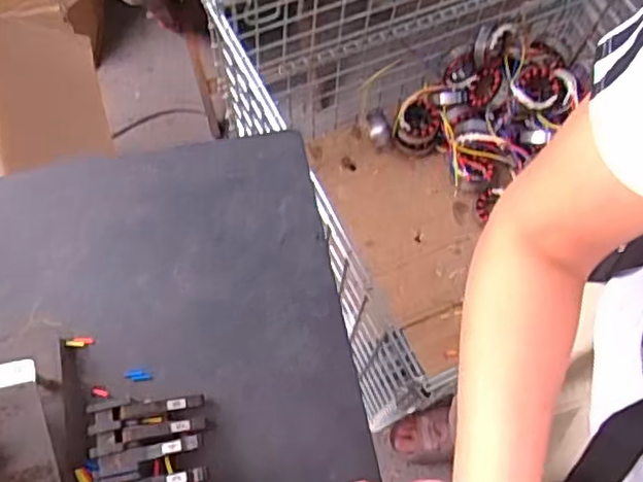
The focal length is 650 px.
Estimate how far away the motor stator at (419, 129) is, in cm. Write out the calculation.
Opposite edges: (419, 94), (419, 156)
Actual size ≈ 12.6 cm
Size in pixels = 156 - 94 = 62 px
Distance from the camera = focal length · actual size / size in pixels = 650 · 12.6 / 62 = 132.1 cm
